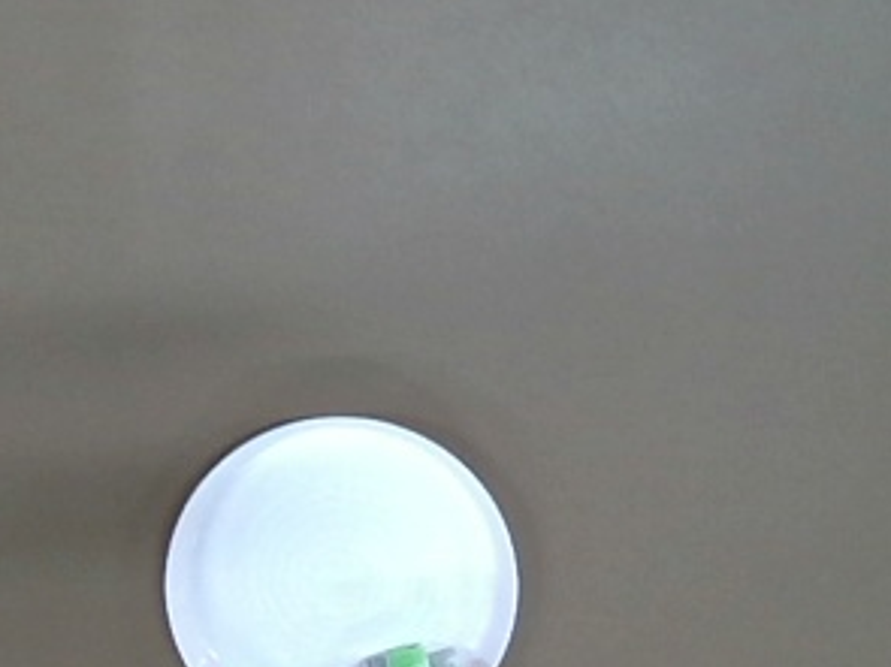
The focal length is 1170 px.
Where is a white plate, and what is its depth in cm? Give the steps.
Pixel: (336, 544)
Edges: (167, 587), (514, 587)
Size in the image = 514 - 167 = 347 px
Actual size ≈ 18.3 cm
Distance from the camera = focal length · actual size / size in the image = 1170 · 18.3 / 347 = 61.7 cm
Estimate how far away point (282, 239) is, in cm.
60.8
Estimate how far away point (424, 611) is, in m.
0.620
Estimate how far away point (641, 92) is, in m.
0.593
